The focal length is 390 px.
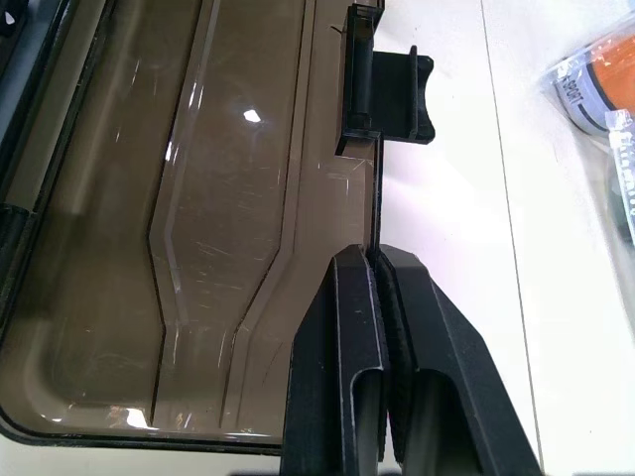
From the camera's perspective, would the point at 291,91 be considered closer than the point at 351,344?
No

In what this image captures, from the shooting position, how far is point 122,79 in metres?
0.126

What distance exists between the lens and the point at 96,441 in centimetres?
9.2

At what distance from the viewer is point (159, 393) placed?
0.102 m

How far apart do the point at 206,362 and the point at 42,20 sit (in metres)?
0.101

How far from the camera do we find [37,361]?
0.319ft

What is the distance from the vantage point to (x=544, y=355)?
0.725ft

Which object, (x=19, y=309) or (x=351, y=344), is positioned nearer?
(x=351, y=344)

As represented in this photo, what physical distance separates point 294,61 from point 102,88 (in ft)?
0.217

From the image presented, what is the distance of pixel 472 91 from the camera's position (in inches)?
10.26

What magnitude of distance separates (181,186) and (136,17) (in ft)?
0.211

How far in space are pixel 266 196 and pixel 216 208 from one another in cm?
1.6

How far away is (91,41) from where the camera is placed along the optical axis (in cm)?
11.6

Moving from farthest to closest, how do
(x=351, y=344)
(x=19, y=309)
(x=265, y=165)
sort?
(x=265, y=165) → (x=19, y=309) → (x=351, y=344)

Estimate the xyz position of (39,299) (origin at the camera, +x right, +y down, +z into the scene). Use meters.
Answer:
(-0.071, 0.016, 0.100)

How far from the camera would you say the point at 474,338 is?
0.211ft

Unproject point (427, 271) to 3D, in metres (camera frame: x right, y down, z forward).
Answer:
(0.022, 0.006, 0.076)

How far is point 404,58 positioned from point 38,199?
10.8 centimetres

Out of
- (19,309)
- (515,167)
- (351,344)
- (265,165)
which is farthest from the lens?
(515,167)

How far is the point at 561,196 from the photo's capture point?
291 millimetres

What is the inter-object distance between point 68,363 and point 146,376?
2.0 centimetres

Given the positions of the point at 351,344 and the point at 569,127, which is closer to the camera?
the point at 351,344

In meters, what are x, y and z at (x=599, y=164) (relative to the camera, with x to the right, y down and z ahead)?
(0.232, -0.060, 0.315)
